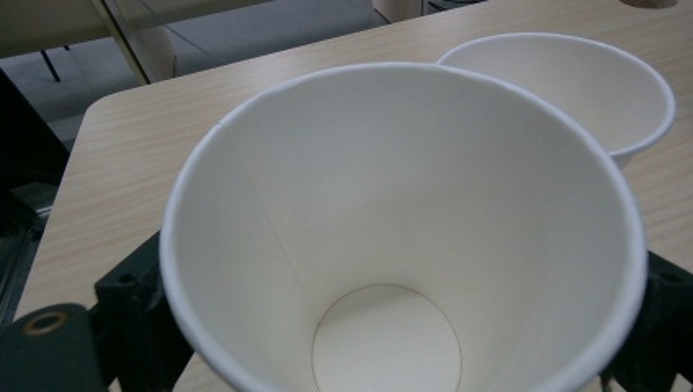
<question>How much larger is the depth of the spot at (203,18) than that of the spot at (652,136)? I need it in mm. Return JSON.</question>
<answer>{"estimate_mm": 2113}</answer>
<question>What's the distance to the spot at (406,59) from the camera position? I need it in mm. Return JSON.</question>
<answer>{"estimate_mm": 320}</answer>
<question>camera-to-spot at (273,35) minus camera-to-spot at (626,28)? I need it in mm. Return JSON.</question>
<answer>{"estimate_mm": 1644}</answer>
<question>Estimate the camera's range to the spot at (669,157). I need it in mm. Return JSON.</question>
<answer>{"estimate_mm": 211}</answer>
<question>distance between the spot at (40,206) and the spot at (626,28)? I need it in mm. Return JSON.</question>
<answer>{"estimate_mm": 1483}</answer>
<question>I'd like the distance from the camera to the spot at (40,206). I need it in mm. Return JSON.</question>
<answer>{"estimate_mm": 1122}</answer>
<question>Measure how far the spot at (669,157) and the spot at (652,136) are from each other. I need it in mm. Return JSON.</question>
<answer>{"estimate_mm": 156}</answer>
